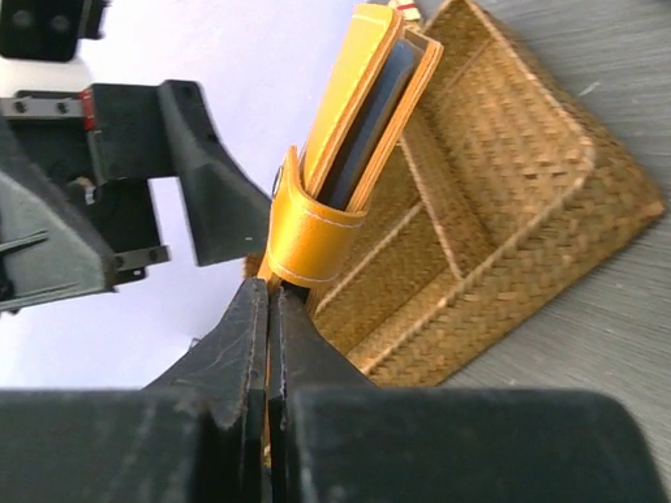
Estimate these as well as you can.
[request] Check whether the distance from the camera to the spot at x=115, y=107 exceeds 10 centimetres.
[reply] yes
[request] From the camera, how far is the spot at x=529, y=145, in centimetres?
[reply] 41.9 centimetres
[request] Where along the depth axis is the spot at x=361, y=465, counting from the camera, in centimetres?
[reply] 3.2 centimetres
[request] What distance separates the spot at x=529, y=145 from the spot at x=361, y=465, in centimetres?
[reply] 42.0 centimetres
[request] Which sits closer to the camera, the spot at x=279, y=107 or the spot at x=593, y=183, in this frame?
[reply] the spot at x=593, y=183
